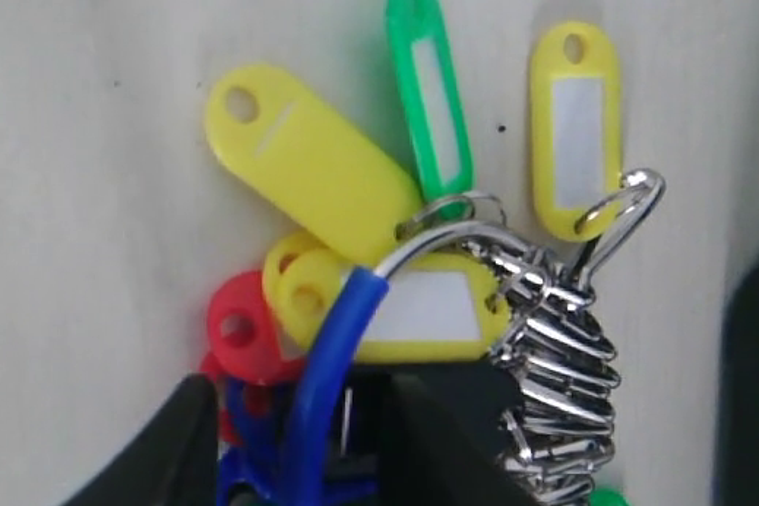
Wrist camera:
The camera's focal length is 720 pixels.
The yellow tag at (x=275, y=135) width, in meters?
0.021 m.
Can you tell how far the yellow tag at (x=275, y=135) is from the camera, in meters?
0.129 m.
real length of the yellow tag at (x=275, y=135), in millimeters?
43 mm.
